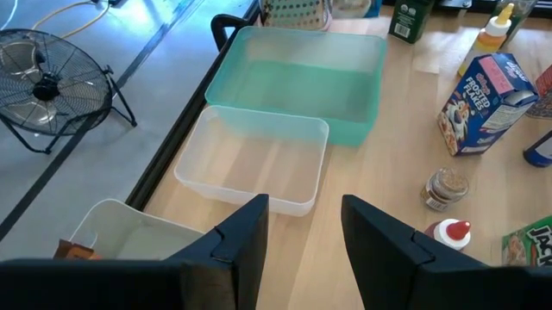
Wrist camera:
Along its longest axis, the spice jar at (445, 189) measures 2.2 in.
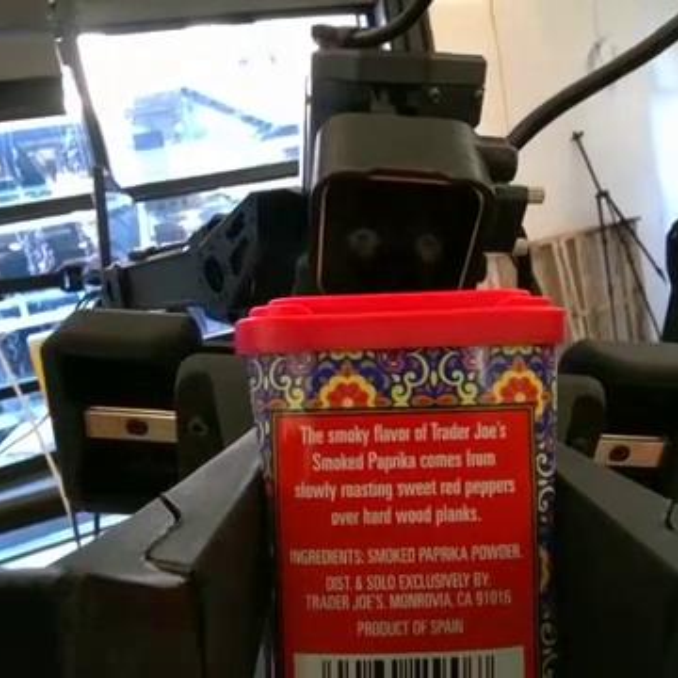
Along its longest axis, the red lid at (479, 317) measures 1.7 in.
